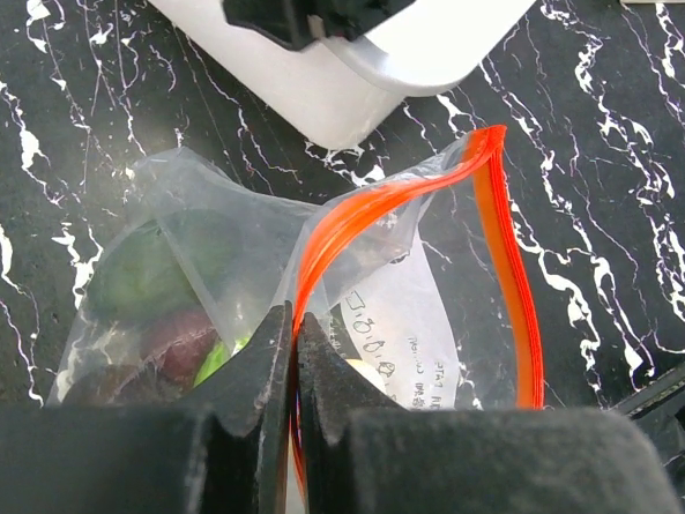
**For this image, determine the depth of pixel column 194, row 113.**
roughly 14.2 inches

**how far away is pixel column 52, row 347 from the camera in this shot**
roughly 11.7 inches

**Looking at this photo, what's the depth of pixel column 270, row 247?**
roughly 14.5 inches

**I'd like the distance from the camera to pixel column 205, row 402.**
roughly 3.1 inches

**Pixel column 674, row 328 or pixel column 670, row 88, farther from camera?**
pixel column 670, row 88

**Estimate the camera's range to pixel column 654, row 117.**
roughly 19.6 inches

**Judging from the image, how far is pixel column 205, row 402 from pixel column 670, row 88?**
roughly 23.1 inches

